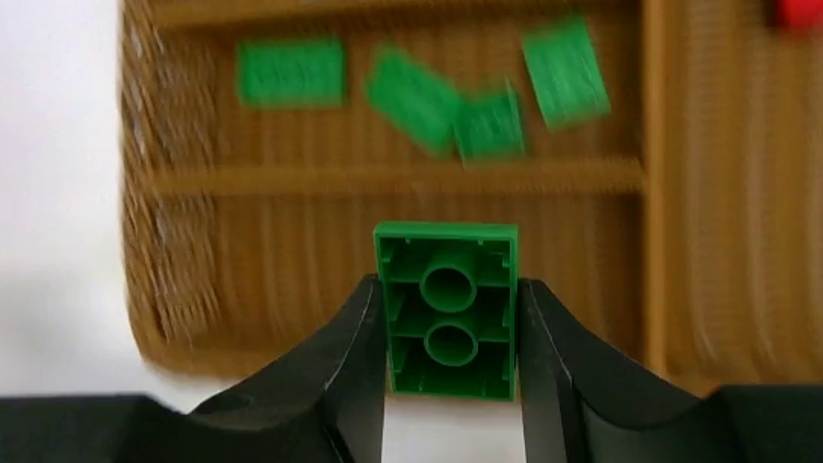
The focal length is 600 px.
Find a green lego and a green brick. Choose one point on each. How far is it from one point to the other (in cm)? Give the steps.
Green lego: at (448, 273), depth ≈ 14.1 cm
Green brick: at (291, 74), depth ≈ 33.2 cm
Offset in the image plane ≈ 12.8 cm
Depth offset = 33.2 - 14.1 = 19.1 cm
Distance = √(offset in the image plane² + depth offset²) = √(12.8² + 19.1²) = 23.0 cm
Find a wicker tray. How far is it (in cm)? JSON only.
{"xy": [723, 264], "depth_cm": 28.1}
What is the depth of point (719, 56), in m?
0.28
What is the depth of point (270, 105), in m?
0.35
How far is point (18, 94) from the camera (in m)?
0.41
